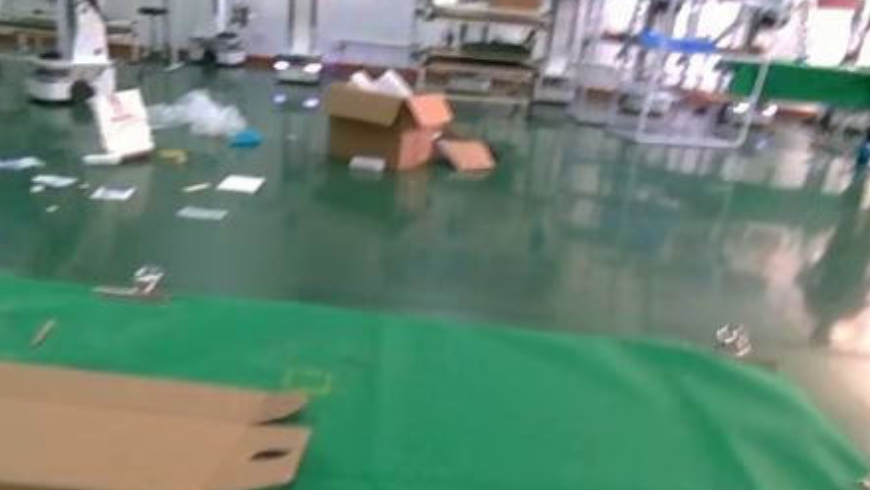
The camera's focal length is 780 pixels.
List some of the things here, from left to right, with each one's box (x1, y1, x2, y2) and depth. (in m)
1. clear plastic bag: [149, 89, 248, 139], 4.632 m
2. white paper sheet: [216, 175, 266, 194], 3.660 m
3. open cardboard box: [325, 83, 454, 171], 3.959 m

